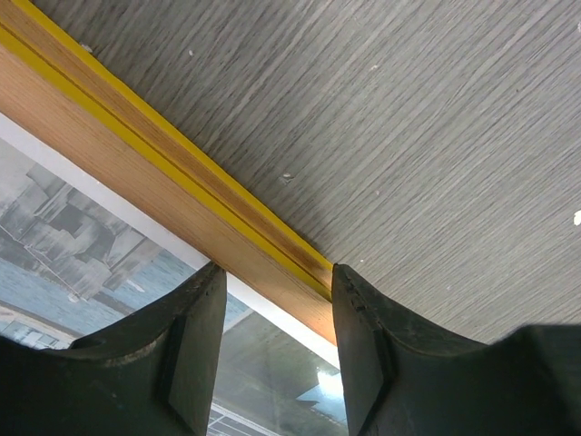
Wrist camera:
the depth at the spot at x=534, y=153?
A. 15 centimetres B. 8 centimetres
A
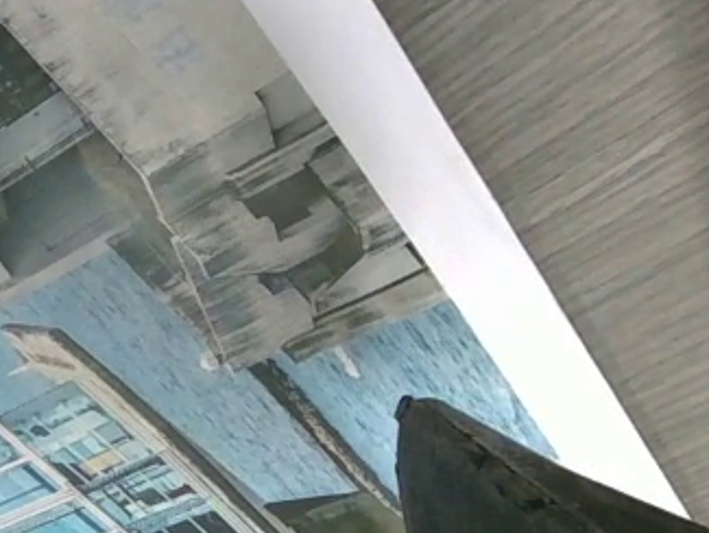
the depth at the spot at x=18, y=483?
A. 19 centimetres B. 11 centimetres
A
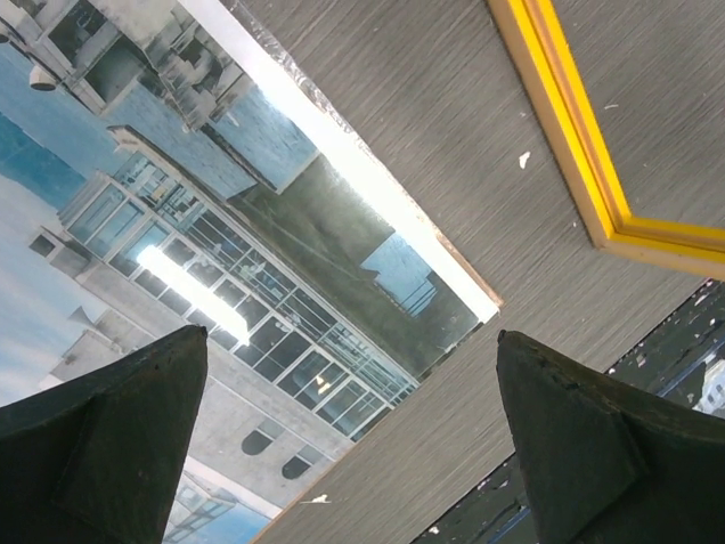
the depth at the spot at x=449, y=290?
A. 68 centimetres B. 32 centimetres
B
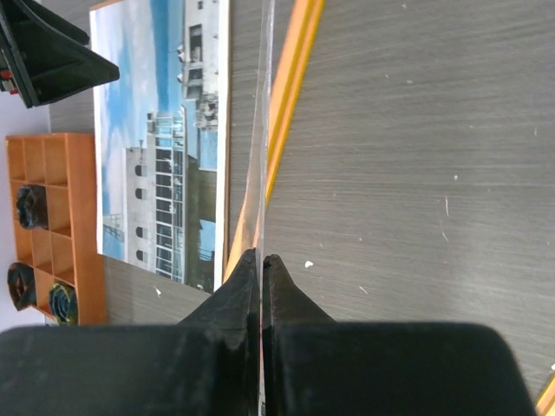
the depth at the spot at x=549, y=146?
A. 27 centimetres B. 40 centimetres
A
